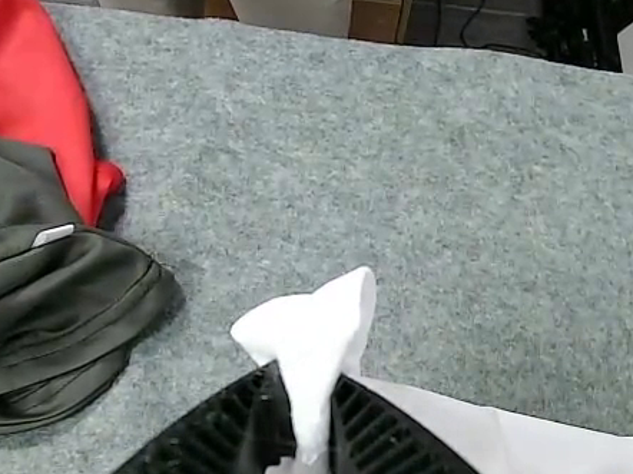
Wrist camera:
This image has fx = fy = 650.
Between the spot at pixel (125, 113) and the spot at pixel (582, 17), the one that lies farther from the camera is the spot at pixel (582, 17).
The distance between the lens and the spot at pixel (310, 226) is thirty-six centimetres.
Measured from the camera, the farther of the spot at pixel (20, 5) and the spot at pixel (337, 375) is the spot at pixel (20, 5).
